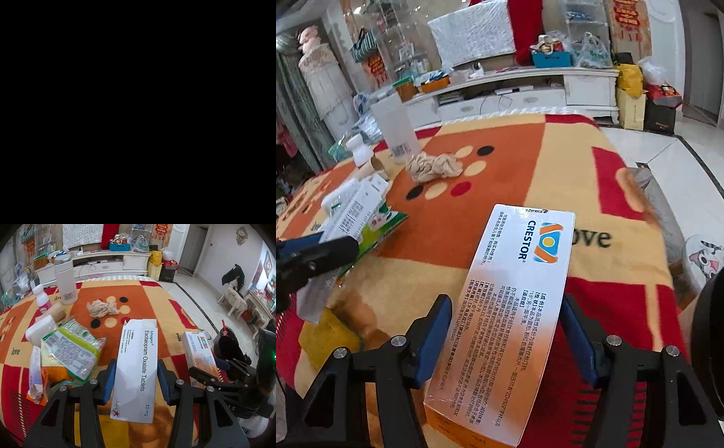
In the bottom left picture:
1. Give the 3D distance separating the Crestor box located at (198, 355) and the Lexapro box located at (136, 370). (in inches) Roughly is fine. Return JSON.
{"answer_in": 5}
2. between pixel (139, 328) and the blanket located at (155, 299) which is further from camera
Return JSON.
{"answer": "blanket located at (155, 299)"}
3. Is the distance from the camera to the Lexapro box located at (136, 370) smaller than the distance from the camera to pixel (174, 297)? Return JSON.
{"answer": true}
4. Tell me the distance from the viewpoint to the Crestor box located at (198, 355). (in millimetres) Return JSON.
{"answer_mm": 165}
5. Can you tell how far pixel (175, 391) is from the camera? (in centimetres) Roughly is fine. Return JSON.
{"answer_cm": 7}
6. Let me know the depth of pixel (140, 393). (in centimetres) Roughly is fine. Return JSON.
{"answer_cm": 10}
